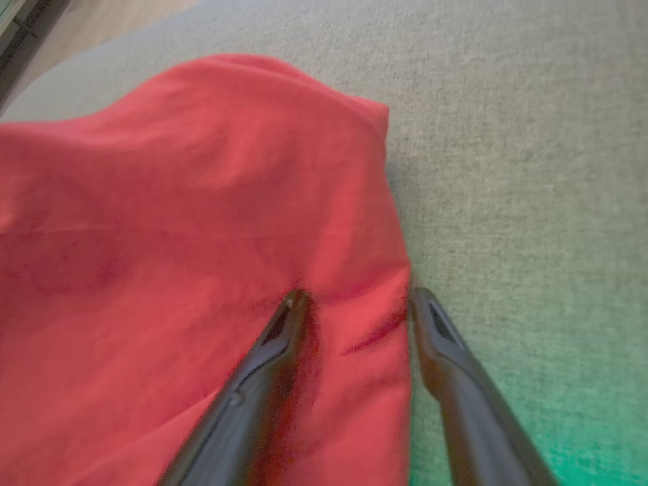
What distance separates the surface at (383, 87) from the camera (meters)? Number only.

0.137

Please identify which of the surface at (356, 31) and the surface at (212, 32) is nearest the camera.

surface at (356, 31)

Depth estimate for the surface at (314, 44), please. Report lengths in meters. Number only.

0.170

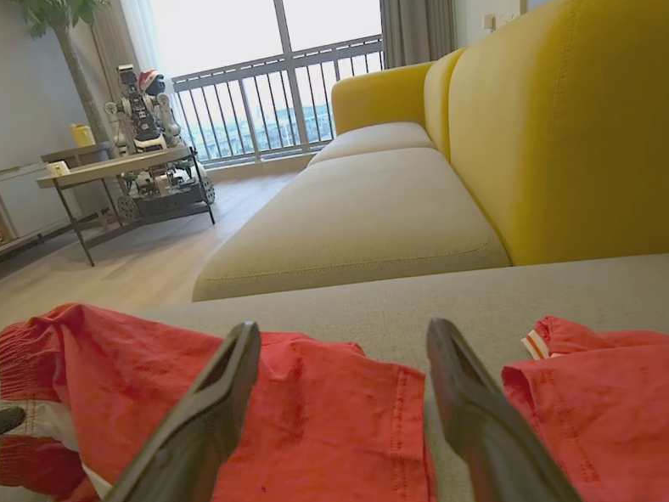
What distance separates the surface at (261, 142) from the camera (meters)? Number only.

4.285

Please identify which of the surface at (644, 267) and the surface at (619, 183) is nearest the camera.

surface at (644, 267)

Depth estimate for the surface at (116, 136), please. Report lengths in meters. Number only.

2.979

